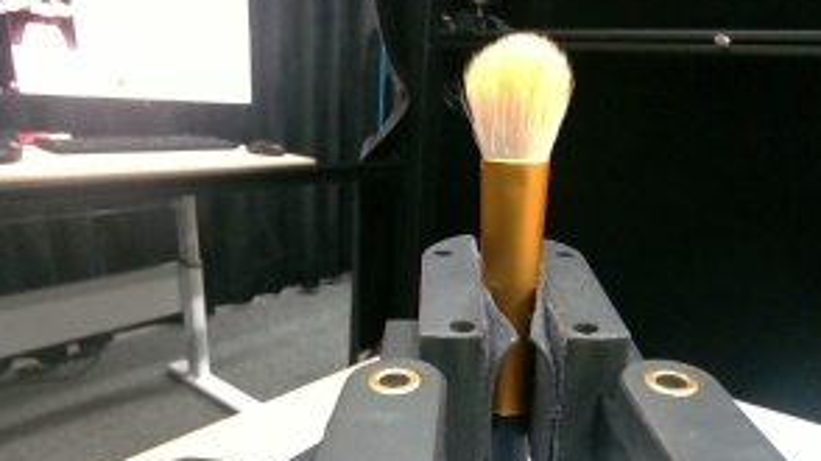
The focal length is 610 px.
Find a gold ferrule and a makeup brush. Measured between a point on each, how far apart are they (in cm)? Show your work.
Gold ferrule: at (515, 183), depth ≈ 9.6 cm
Makeup brush: at (518, 82), depth ≈ 9.1 cm
Offset across the image ≈ 1.4 cm
Depth offset = 9.6 - 9.1 = 0.5 cm
Total distance = sqrt(offset across the image^2 + depth offset^2) = sqrt(1.4^2 + 0.5^2) = 1.5 cm
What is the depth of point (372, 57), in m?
2.533
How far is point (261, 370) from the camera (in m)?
2.000
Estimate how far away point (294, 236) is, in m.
2.558
